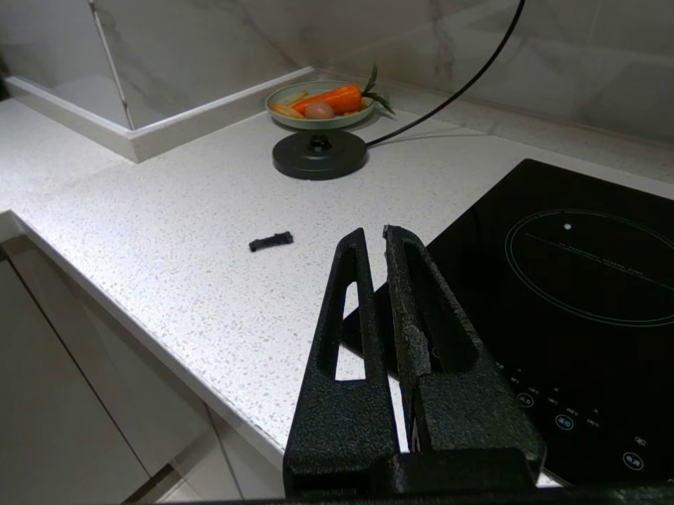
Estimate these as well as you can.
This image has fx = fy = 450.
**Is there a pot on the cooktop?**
No, there is no pot on the cooktop.

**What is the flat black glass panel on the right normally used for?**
Cooking food

**How far does the camera sit from the point at x=572, y=149?**
Roughly 64.2 cm.

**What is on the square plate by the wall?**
The plate is round; it holds a carrot and other food items.

